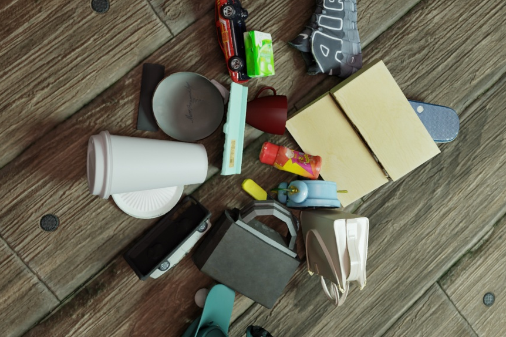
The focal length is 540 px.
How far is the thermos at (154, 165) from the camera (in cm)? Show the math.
Edge pixels: (86, 164), (207, 164)
Actual span across the view: about 23.9 cm
Apparent span = 207 - 86 = 121 px
Distance from the camera = focal length * actual span / apparent span = 540 * 23.9 / 121 = 106.7 cm
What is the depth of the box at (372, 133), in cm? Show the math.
Edge pixels: (302, 151), (400, 88)
Actual span across the view: about 25.9 cm
Apparent span = sqrt((400 - 302)^2 + (151 - 88)^2) = 117 px
Distance from the camera = focal length * actual span / apparent span = 540 * 25.9 / 117 = 119.5 cm
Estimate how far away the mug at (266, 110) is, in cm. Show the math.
Edge pixels: (267, 86), (267, 133)
Actual span across the view: about 10.2 cm
Apparent span = 133 - 86 = 47 px
Distance from the camera = focal length * actual span / apparent span = 540 * 10.2 / 47 = 117.2 cm
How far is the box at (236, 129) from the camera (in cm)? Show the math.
Edge pixels: (237, 83), (230, 175)
Actual span across the view: about 19.1 cm
Apparent span = sqrt((237 - 230)^2 + (175 - 83)^2) = 92 px
Distance from the camera = focal length * actual span / apparent span = 540 * 19.1 / 92 = 112.1 cm
